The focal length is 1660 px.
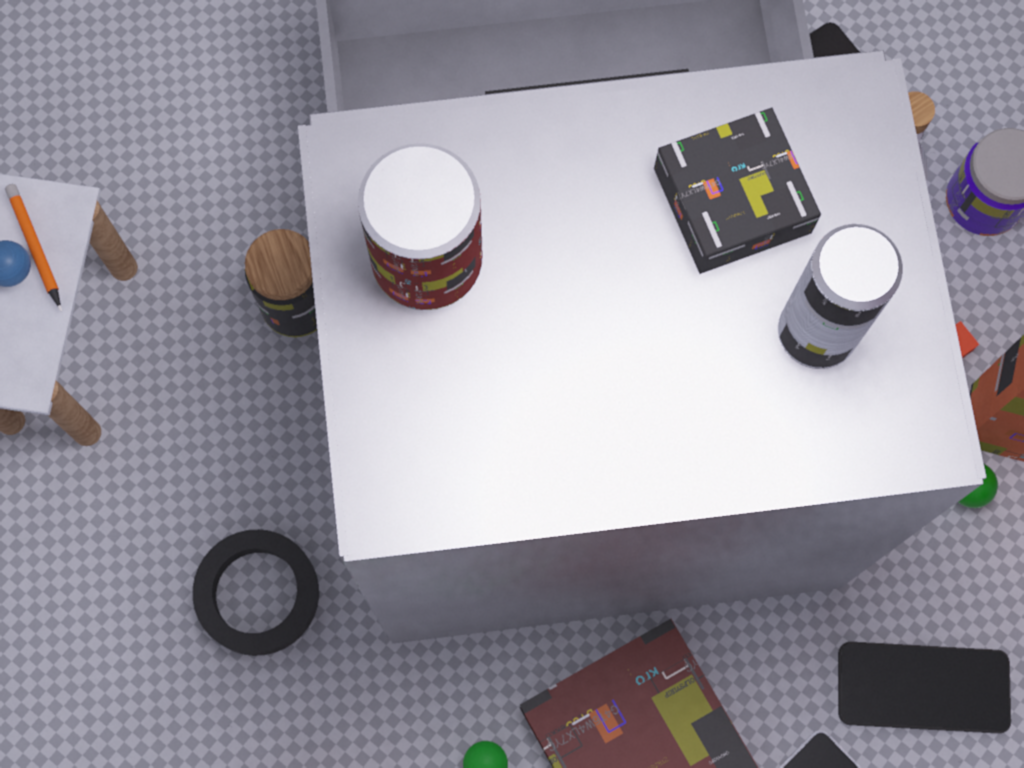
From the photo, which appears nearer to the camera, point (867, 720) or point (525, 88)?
point (525, 88)

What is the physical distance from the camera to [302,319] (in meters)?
1.520

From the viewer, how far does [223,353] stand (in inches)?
61.74

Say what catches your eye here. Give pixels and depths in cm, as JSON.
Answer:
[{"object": "jar", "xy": [283, 282], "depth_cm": 145.7}]

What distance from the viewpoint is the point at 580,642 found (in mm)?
1498

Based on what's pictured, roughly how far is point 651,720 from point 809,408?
18.48 inches

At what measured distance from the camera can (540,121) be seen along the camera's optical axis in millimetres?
1128

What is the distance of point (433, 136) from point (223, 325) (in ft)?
1.688

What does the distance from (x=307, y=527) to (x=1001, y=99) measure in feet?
2.617

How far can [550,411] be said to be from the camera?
107.4 cm

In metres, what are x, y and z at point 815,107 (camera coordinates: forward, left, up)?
(1.132, -0.207, 0.189)

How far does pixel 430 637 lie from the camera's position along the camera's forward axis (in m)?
1.488

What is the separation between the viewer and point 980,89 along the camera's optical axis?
1.643 m

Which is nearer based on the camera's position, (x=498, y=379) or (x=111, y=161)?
(x=498, y=379)

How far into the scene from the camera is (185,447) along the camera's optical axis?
1.544 metres

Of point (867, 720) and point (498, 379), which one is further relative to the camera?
point (867, 720)

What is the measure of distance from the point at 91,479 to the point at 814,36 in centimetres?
82.3

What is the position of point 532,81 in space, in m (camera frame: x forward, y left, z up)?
(1.467, -0.018, 0.268)
